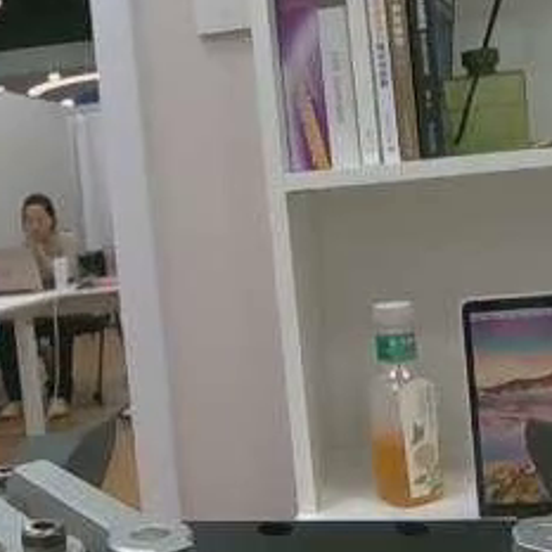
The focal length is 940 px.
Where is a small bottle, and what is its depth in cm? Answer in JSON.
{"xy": [401, 401], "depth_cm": 92.8}
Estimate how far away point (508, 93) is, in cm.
101.0
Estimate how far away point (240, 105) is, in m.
1.187
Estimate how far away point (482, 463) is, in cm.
84.5
